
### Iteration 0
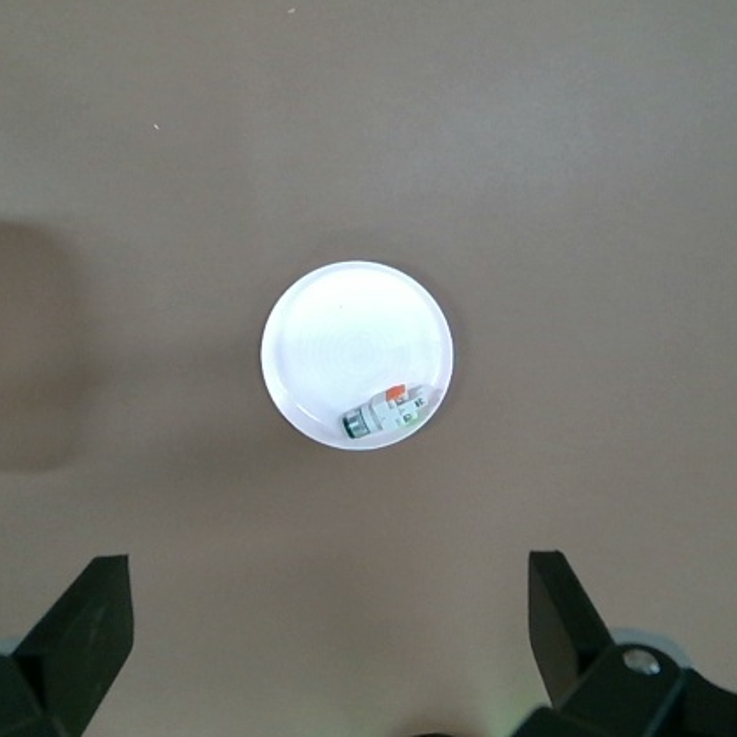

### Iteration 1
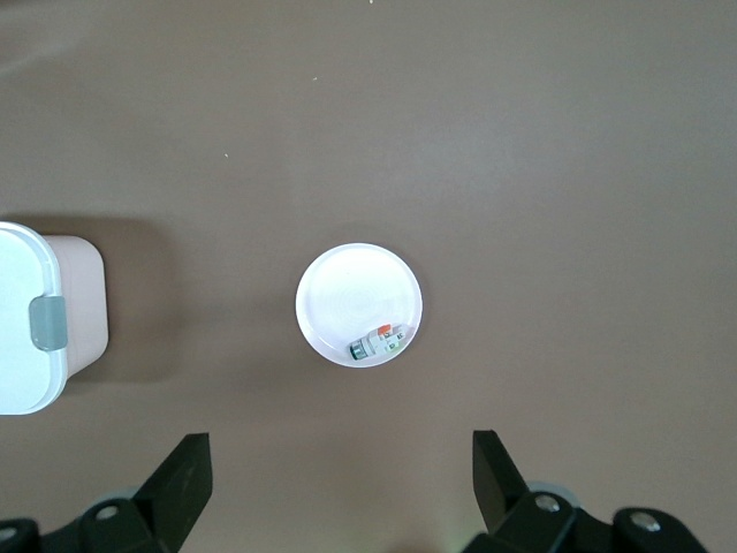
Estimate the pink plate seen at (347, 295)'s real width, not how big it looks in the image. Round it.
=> 18 centimeters, roughly.
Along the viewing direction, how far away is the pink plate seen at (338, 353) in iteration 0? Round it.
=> Somewhere near 67 centimeters.
